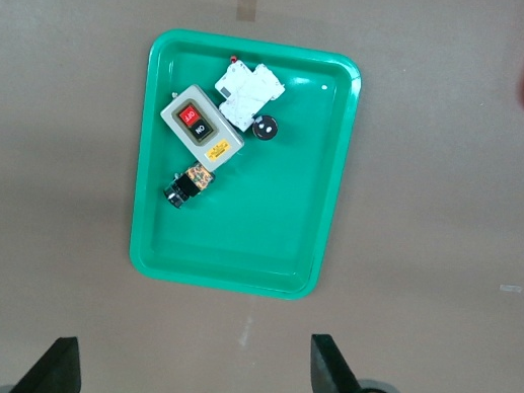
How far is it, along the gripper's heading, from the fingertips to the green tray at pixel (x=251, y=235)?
Still 0.393 m.
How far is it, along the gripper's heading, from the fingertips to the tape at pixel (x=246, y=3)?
Still 0.345 m.
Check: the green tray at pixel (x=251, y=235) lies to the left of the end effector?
no
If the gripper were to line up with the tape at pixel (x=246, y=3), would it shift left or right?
right
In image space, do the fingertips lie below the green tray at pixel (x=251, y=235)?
Yes.
